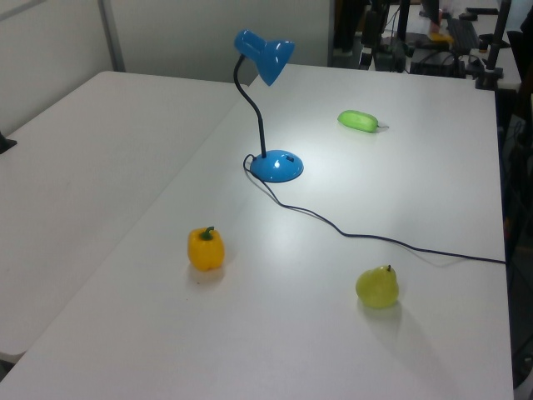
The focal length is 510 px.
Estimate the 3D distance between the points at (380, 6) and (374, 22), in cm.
4.0
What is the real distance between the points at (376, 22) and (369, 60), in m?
0.080
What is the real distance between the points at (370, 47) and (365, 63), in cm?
3.7
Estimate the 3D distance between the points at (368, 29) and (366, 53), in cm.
5.1
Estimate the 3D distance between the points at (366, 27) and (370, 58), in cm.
6.7
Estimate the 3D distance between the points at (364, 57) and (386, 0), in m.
0.109
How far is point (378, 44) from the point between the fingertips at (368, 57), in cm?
4.8
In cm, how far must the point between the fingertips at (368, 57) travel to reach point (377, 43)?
4.8
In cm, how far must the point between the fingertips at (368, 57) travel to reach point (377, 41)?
5.0
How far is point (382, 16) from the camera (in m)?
0.970
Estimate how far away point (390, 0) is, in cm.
94.1
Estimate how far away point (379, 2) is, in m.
0.942
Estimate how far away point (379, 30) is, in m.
0.967
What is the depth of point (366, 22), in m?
0.936
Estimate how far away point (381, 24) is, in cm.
96.8
